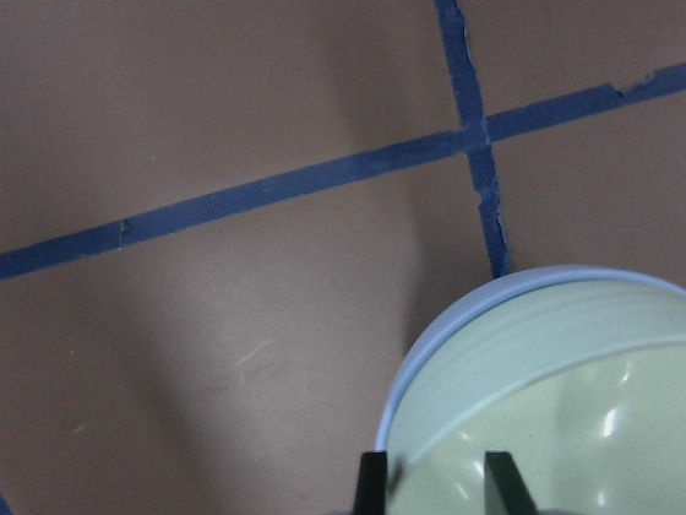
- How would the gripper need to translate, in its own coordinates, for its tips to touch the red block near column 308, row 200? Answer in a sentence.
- I can't answer that: there isn't a red block in the photo.
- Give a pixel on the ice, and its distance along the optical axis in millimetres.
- I can't tell, because I don't see any ice.
